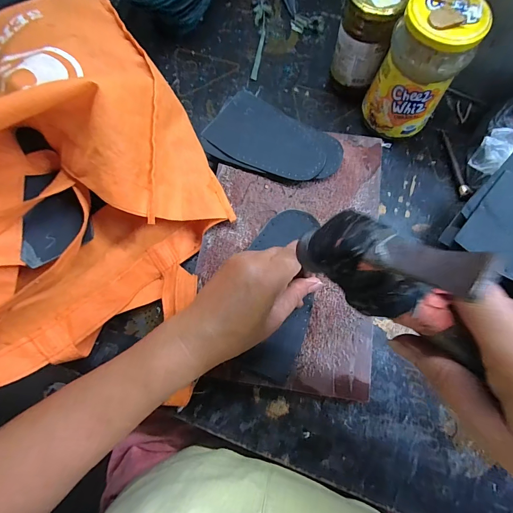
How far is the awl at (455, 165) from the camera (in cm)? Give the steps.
Edges: (439, 131), (469, 197)
Real size: about 8.6 cm
Apparent size = sqrt((469 - 439)^2 + (197 - 131)^2) = 72 px
Focal length: about 330 px
Depth = focal length * real size / apparent size = 330 * 8.6 / 72 = 39.4 cm
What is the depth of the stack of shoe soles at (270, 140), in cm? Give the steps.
Edges: (218, 113), (319, 172)
Real size: about 13.4 cm
Apparent size = sqrt((319 - 218)^2 + (172 - 113)^2) = 117 px
Depth = focal length * real size / apparent size = 330 * 13.4 / 117 = 37.8 cm
